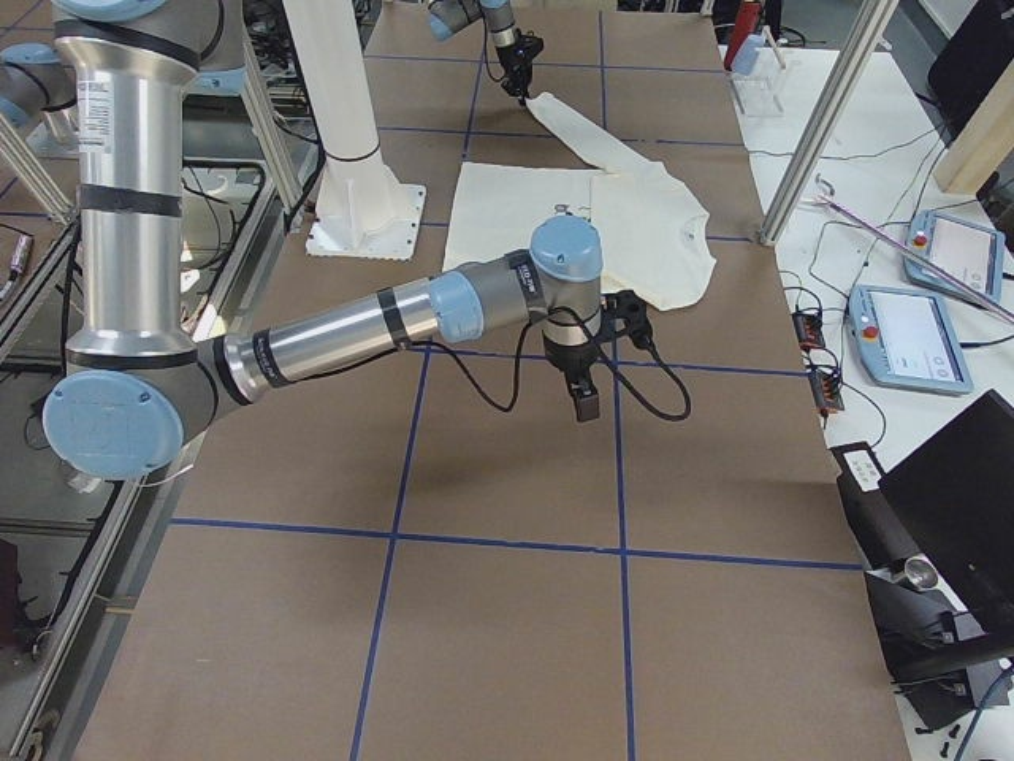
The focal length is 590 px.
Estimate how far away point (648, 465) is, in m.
1.096
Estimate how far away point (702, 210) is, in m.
1.509
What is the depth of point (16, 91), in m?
1.483
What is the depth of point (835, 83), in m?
1.109
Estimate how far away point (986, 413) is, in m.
0.791
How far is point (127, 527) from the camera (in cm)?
181.6
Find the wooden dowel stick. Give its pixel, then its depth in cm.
(766, 29), 194.0 cm
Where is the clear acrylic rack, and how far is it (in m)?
(756, 75), 1.929 m
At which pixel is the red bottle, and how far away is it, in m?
(745, 24), 1.979 m
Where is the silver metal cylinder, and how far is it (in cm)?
(918, 571), 106.2 cm
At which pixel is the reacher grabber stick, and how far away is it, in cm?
(880, 232), 159.6 cm
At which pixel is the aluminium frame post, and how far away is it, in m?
(870, 26), 1.013 m
